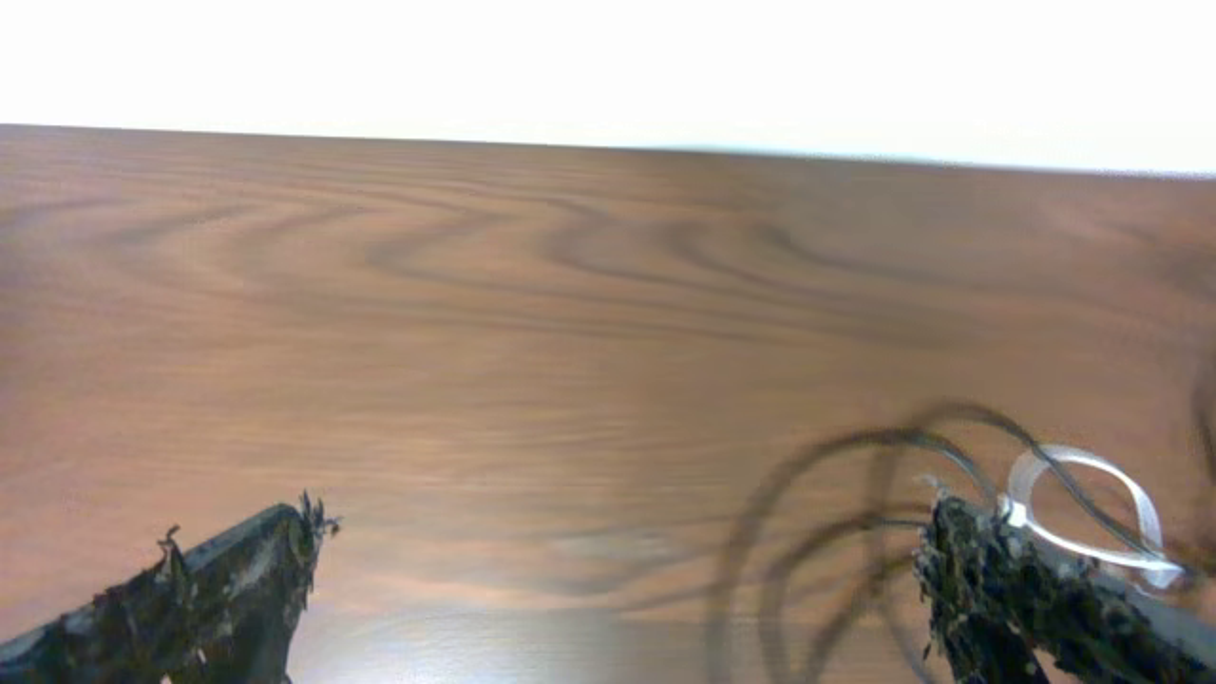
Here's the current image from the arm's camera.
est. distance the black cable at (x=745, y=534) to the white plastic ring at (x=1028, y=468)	20.8 centimeters.
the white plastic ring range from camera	43.1 centimeters.
